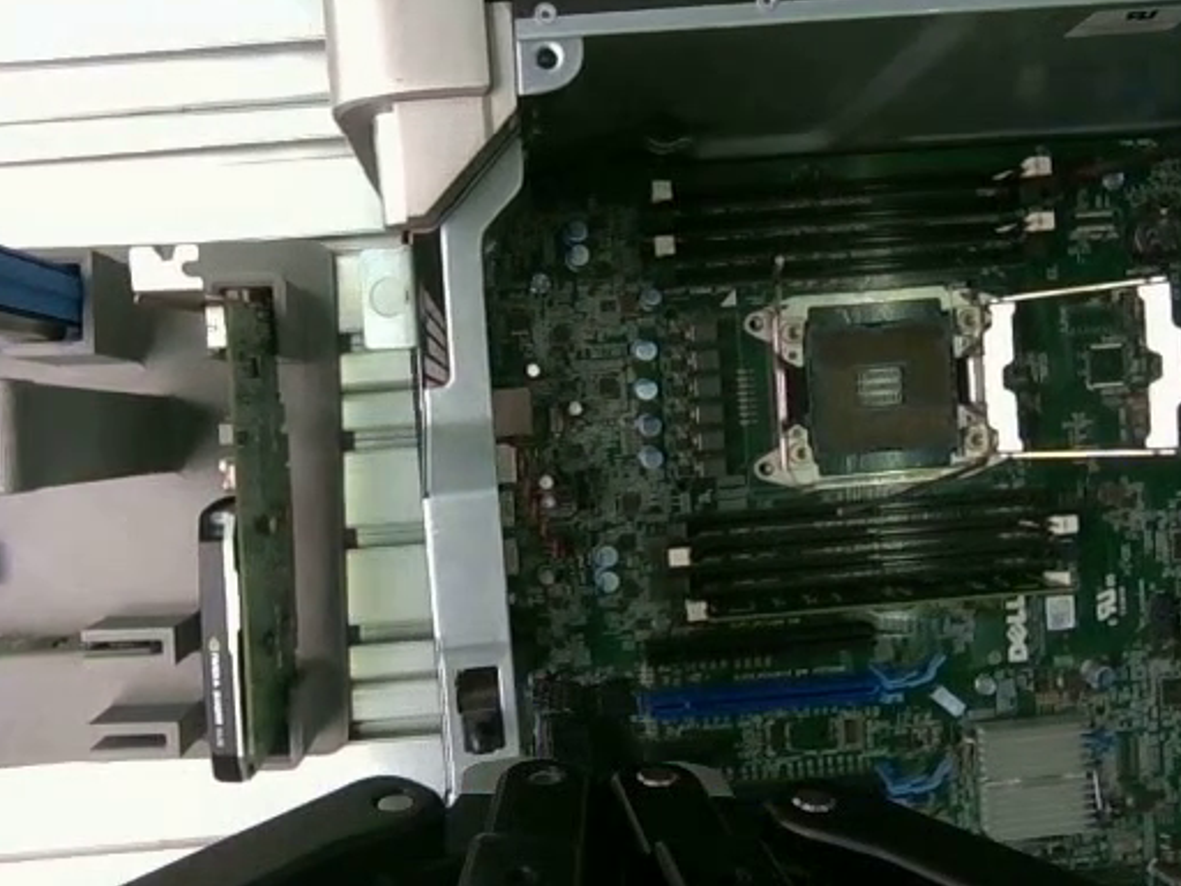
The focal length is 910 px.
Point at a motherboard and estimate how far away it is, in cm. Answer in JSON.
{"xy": [868, 430], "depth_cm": 35.3}
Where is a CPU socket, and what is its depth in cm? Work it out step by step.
Position in the image: (879, 370)
Opposite edges: (776, 392), (981, 381)
Size in pixels = √((981 − 776)² + (392 − 381)²) = 205 px
Actual size ≈ 8.0 cm
Depth = focal length × actual size / size in pixels = 910 × 8.0 / 205 = 35.5 cm
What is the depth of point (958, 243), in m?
0.352
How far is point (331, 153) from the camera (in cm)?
36.8
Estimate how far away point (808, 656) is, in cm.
35.7
